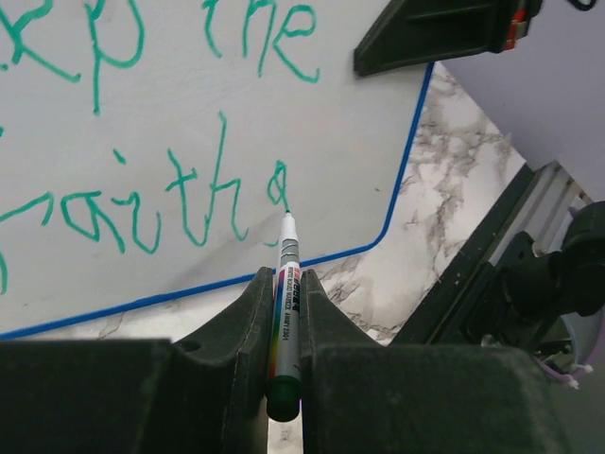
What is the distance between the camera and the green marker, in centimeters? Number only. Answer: 13.1
